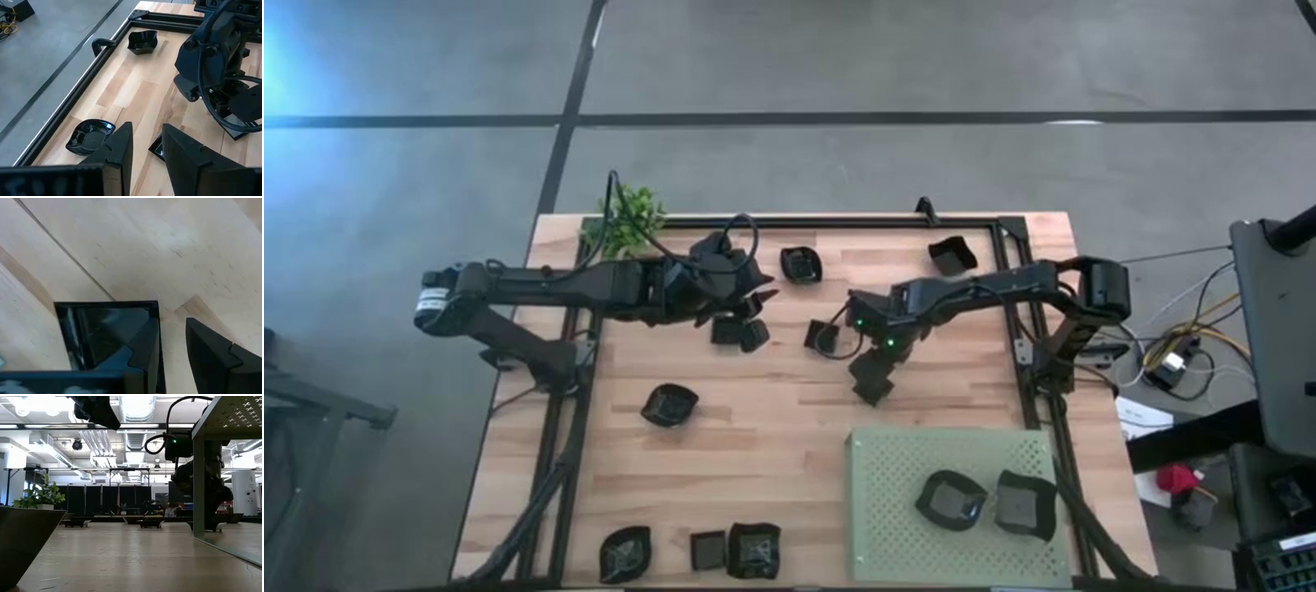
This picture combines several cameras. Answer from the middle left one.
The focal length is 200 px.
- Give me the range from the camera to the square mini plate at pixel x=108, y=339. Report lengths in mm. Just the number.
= 142
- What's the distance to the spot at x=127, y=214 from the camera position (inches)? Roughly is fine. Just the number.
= 4
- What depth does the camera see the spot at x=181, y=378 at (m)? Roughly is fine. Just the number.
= 0.14
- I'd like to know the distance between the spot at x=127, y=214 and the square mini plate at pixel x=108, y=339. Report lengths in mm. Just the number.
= 81
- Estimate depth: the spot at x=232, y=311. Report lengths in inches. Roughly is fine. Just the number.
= 4
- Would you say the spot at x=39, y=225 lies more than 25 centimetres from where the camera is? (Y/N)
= N
